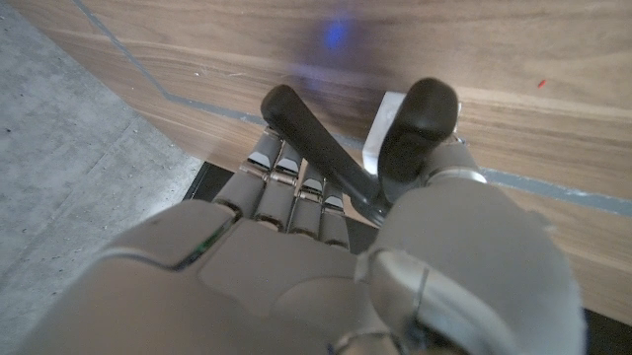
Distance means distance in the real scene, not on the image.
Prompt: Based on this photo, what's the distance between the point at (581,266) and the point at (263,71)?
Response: around 385 mm

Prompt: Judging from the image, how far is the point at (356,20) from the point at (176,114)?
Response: around 387 mm

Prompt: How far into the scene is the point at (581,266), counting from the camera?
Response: around 241 mm

